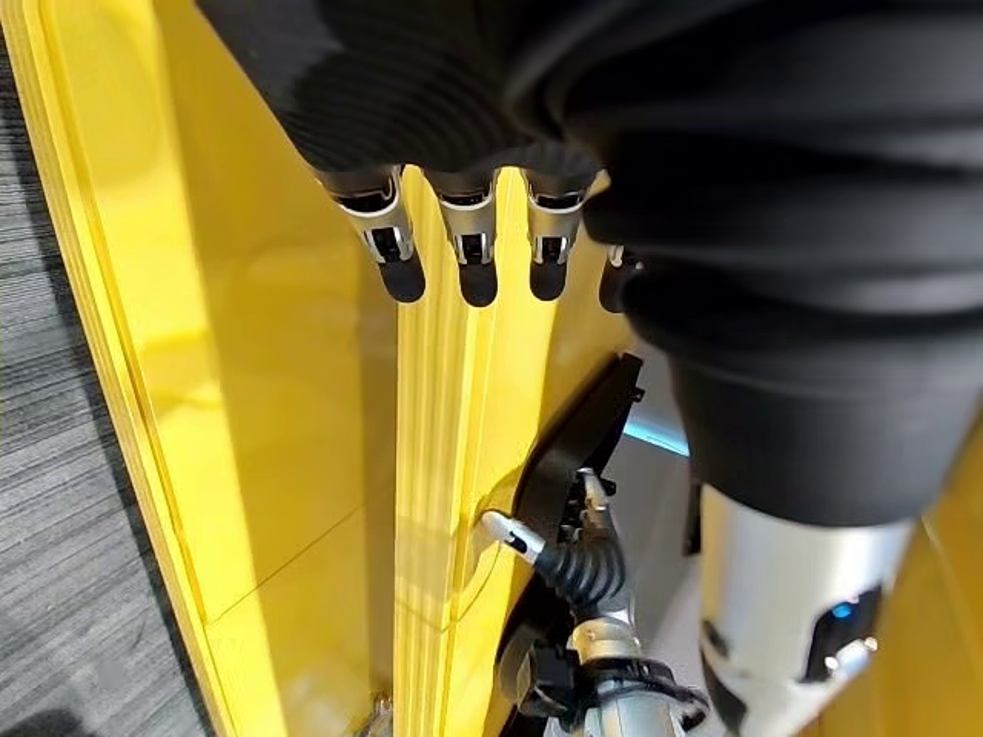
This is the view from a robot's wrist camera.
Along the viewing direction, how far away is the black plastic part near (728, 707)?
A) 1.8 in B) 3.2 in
B
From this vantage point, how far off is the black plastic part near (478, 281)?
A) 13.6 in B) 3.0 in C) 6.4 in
C
